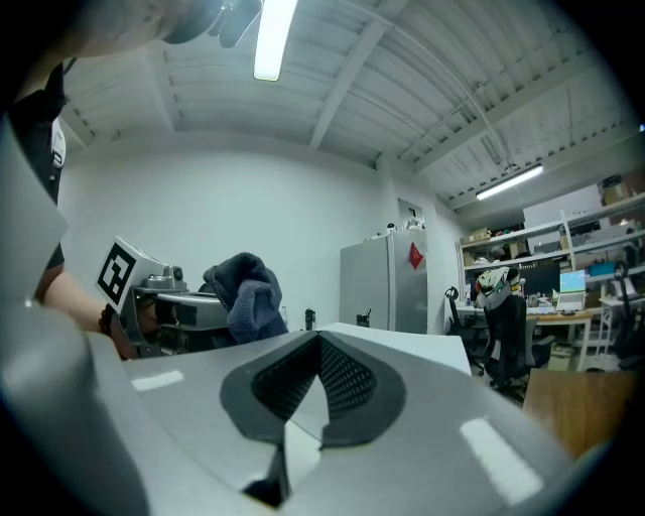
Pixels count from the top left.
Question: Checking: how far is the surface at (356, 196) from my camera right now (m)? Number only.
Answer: 1.65

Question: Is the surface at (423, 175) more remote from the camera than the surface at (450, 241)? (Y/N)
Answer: N.

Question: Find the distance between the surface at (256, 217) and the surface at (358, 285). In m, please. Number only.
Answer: 1.02

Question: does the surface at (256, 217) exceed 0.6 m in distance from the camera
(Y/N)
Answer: Y.

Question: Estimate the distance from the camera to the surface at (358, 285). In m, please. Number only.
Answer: 1.11

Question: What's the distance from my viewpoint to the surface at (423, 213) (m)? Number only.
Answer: 1.74

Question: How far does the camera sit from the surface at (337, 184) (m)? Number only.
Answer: 1.58

